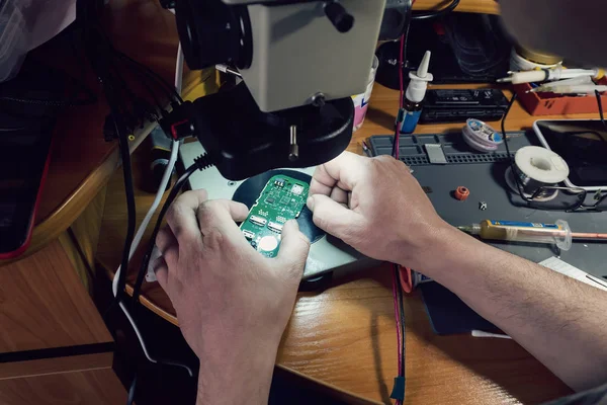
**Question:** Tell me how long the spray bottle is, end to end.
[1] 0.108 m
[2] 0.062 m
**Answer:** 1

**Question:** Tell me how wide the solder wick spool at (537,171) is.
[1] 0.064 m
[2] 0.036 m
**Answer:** 1

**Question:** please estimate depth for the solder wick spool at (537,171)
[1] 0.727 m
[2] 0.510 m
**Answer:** 1

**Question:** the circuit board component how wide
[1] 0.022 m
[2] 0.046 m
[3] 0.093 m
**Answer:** 2

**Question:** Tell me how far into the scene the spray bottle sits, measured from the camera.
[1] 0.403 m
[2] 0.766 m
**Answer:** 2

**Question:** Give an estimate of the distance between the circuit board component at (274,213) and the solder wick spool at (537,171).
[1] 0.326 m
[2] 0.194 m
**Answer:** 1

